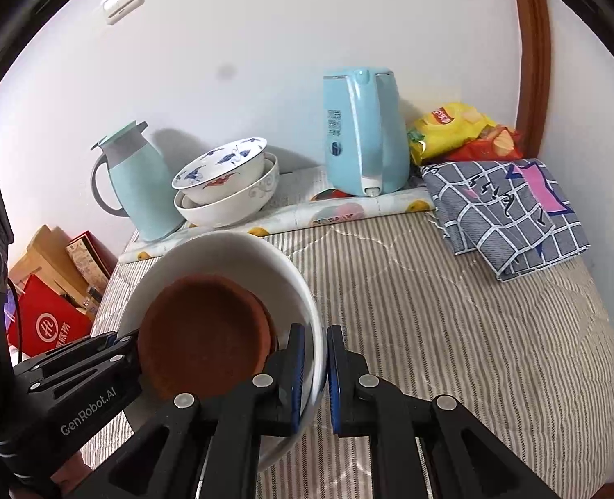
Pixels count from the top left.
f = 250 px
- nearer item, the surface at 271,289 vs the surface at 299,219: The surface at 271,289.
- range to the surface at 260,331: 11.0 cm.
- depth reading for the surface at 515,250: 20.9 cm.
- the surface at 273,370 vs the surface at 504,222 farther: The surface at 504,222.
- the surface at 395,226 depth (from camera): 34.9 cm.
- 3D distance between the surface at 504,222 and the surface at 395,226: 16.2 cm.
